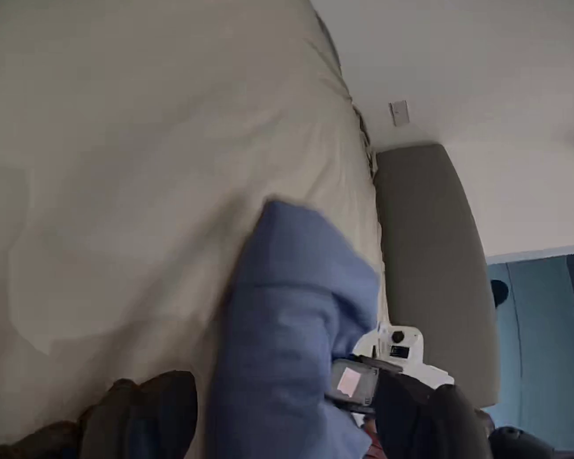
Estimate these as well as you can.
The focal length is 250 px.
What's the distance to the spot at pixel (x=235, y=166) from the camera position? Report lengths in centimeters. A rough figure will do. 15 cm
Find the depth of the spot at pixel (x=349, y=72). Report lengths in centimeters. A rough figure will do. 117 cm
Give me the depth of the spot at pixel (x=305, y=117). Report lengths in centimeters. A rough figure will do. 31 cm
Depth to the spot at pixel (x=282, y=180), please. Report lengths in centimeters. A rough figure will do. 21 cm
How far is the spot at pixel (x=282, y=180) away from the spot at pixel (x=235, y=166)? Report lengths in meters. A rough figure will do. 0.07 m
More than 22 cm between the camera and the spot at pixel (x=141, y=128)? No
